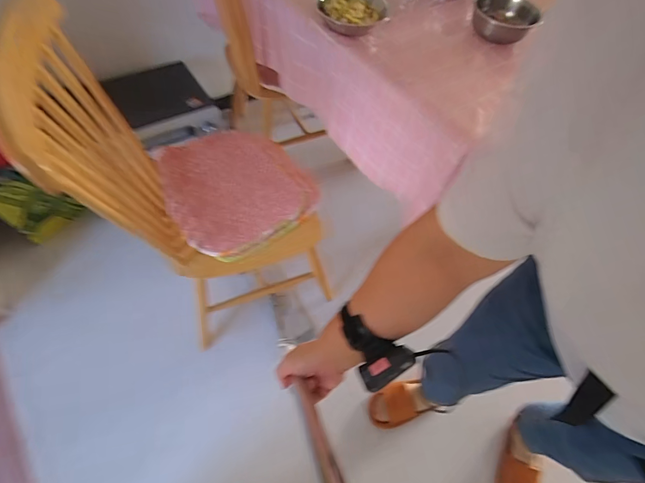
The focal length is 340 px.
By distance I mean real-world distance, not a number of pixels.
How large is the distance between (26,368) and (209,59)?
1.356 m

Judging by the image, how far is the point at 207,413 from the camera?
1.040 metres

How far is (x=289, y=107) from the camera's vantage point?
69.89 inches

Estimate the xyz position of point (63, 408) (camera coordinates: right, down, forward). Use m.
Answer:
(-0.674, 0.438, 0.921)

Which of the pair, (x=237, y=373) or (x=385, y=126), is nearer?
(x=385, y=126)

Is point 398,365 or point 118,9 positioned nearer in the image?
point 398,365

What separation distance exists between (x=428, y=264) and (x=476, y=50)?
0.775m

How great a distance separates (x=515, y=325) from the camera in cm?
53.1

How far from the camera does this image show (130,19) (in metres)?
1.226

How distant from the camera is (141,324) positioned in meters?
1.104

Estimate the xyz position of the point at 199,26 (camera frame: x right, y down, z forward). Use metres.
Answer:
(-0.472, -0.832, 1.370)

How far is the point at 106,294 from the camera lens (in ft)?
3.756

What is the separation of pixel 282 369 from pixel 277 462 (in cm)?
65.0

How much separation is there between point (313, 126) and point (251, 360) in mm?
1216

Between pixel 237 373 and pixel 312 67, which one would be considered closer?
pixel 312 67

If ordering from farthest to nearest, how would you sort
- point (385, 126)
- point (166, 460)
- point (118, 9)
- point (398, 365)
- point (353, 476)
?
point (118, 9) → point (353, 476) → point (166, 460) → point (385, 126) → point (398, 365)

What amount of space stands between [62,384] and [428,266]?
1062 mm

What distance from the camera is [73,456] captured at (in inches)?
34.53

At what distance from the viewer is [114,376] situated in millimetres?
1007

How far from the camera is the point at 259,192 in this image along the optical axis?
0.974 metres

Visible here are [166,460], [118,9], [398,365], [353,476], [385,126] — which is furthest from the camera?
[118,9]

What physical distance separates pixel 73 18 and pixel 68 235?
2.467 feet

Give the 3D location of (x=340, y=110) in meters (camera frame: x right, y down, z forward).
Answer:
(0.053, -0.373, 0.986)
